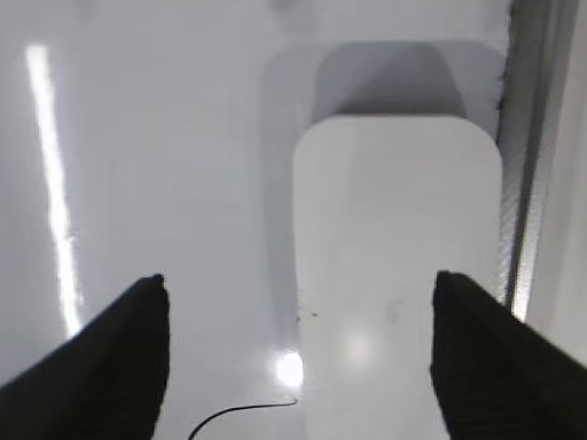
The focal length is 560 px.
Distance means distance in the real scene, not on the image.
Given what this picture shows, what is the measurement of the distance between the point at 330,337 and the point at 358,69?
0.090 m

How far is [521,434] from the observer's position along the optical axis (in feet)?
0.259

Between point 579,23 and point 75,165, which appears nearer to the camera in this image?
point 579,23

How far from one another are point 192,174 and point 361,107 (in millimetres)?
66

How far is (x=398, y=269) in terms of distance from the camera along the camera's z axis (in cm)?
17.8

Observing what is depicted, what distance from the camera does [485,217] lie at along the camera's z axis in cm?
16.8

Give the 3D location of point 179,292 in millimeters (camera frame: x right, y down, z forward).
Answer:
(-45, 29, 226)

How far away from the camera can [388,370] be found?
0.193m

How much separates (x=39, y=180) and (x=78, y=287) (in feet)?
0.152

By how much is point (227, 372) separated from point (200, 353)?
0.55 inches

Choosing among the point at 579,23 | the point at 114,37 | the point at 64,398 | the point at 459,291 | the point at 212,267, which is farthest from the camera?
the point at 212,267

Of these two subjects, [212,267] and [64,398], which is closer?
[64,398]

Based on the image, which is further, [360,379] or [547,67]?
[360,379]

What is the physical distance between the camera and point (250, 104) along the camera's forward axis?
0.191 m

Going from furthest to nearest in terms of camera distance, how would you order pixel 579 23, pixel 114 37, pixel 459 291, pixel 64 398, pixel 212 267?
pixel 212 267
pixel 114 37
pixel 579 23
pixel 459 291
pixel 64 398

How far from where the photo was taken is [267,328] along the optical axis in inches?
8.85

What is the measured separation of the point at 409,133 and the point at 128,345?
0.103m

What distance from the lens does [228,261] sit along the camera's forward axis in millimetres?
217

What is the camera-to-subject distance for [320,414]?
205 mm

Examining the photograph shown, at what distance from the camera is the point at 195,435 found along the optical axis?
25.3 centimetres

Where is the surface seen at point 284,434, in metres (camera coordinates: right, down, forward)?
(-0.004, 0.091, 0.244)

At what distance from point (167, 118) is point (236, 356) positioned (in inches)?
3.94

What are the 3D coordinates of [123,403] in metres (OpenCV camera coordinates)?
(-0.028, 0.030, 0.095)
